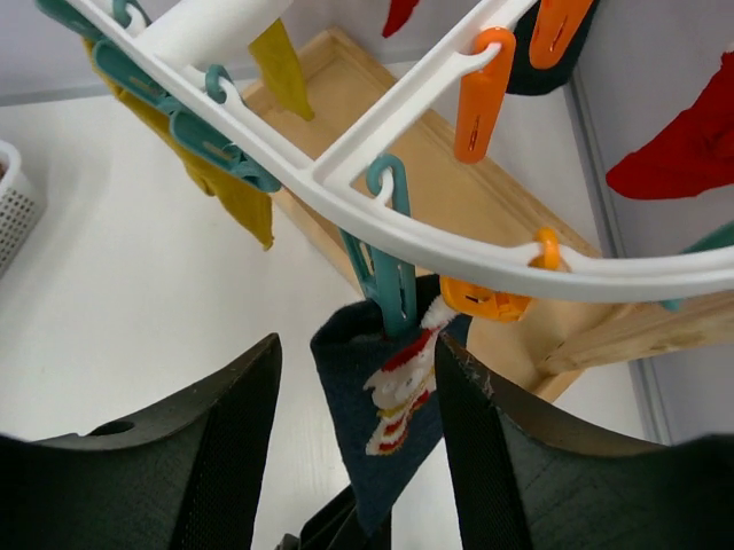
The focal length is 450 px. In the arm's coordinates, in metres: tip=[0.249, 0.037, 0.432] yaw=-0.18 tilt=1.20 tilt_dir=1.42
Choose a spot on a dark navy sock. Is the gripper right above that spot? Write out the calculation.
Dark navy sock: at (383, 458)
Going straight down, the gripper lands at: (358, 345)
Gap right in the image ~ 0.007 m
Gap up in the image ~ -0.042 m
Image right, in the arm's axes = (cos(yaw), sin(yaw)) = (cos(-0.18), sin(-0.18)) = (0.984, -0.179)
Image up, in the arm's axes = (-sin(yaw), cos(yaw)) = (0.179, 0.984)
Move = gap right * image right + gap up * image up = 0.007 * (0.984, -0.179) + (-0.042) * (0.179, 0.984) = (-0.001, -0.043) m
Goal = tip + move = (0.249, 0.037) + (-0.001, -0.043) = (0.248, -0.006) m
Distance to move = sqrt((-0.001)**2 + (-0.043)**2) = 0.043 m
Lined up (within 0.02 m)? 0.043 >= 0.02, so no
